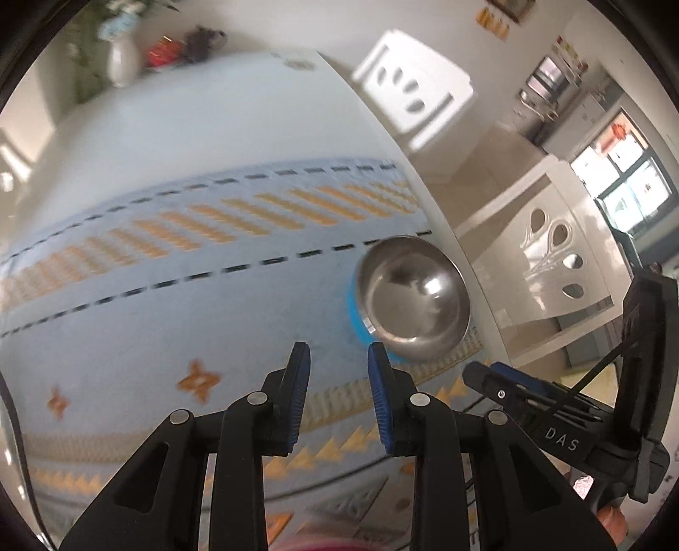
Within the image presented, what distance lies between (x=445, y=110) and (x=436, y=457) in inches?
22.01

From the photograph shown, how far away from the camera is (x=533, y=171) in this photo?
15.65 inches

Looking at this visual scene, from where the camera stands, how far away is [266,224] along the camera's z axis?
0.28m

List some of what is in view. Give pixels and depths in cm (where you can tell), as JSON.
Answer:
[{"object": "white bench", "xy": [212, 105], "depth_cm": 35.5}, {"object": "patterned blue cloth", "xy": [169, 297], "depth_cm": 22.2}, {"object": "pink-rimmed bowl", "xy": [322, 545]}, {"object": "blue bowl", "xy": [413, 298], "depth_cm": 24.9}]

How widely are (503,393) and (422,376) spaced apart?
136mm

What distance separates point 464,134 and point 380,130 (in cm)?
109.7

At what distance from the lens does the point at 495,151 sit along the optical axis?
222.8 centimetres

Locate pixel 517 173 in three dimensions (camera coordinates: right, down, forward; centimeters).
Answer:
(199.3, -121.0, 218.9)

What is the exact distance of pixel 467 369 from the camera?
0.15 m

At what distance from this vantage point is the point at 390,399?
80mm

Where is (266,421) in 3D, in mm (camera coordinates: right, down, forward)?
(-21, 42, 70)

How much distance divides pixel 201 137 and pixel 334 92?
0.31 m

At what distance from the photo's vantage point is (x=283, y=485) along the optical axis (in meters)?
0.18

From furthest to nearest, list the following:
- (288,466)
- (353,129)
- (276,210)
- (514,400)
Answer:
1. (353,129)
2. (276,210)
3. (288,466)
4. (514,400)

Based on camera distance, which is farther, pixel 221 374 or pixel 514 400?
pixel 221 374

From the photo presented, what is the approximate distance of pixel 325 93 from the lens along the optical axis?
0.45m

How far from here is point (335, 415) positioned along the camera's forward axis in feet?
0.72

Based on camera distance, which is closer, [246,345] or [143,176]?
[246,345]
